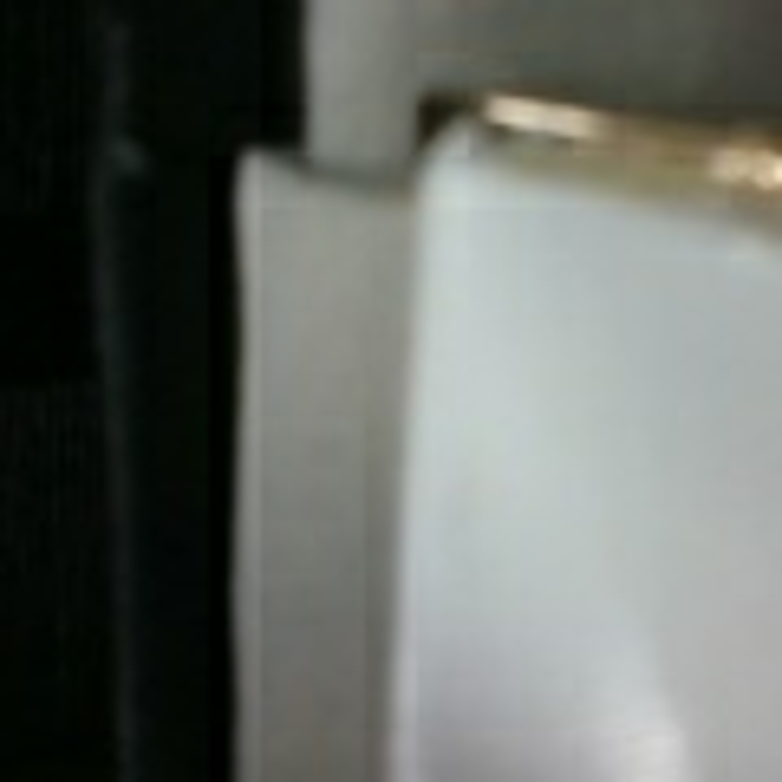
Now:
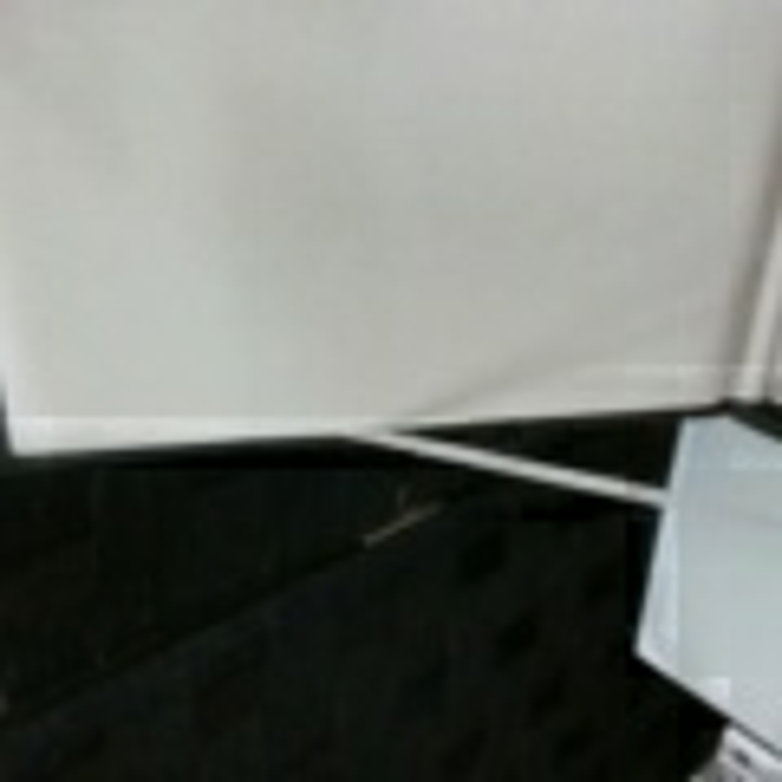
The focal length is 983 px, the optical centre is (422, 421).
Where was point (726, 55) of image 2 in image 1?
out of view
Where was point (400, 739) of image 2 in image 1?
out of view
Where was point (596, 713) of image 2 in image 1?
out of view
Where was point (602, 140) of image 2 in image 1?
out of view
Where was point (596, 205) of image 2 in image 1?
out of view
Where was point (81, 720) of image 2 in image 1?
out of view
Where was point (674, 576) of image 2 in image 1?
out of view
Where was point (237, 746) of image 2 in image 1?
out of view
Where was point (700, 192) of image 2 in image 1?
out of view
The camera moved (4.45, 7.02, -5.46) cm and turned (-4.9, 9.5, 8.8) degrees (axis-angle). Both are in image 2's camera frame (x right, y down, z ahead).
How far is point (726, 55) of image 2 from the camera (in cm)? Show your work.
Match in image 1: out of view, so can't triangulate
Depth by eye ≈ 27.5 cm
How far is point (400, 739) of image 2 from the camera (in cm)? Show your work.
Match in image 1: out of view, so can't triangulate
Depth by eye ≈ 65.5 cm
